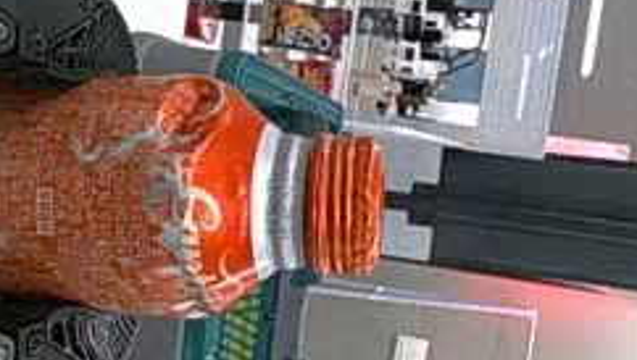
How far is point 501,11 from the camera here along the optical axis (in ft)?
5.182

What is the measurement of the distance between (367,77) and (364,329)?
3.876 feet

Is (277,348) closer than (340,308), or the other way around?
(277,348)

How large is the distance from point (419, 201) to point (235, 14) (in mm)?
814

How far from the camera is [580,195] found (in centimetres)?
143.8

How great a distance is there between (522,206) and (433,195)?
22.6 cm

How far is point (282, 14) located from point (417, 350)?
1.389 meters

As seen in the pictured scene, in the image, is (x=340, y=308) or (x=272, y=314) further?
(x=340, y=308)

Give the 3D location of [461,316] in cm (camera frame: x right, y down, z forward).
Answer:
(56.3, 53.6, 219.8)

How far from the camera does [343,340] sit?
2300 mm

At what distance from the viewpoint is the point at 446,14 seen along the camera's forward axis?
783.7 centimetres

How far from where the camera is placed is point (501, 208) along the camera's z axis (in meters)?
1.422

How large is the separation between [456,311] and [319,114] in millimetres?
1906

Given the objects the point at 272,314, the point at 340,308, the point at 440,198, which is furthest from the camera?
the point at 340,308

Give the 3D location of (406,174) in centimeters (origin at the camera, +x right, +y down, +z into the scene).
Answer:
(34.3, -2.0, 220.1)

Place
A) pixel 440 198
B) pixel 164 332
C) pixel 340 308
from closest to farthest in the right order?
1. pixel 164 332
2. pixel 440 198
3. pixel 340 308

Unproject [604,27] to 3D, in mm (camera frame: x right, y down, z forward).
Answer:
(2777, -1485, 5429)

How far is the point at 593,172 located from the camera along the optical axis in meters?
1.488

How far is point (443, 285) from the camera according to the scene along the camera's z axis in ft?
7.283

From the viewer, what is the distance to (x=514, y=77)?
5.172ft

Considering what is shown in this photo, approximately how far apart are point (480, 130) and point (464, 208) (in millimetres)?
279

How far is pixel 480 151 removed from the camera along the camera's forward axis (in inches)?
62.43

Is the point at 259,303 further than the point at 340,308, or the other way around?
the point at 340,308
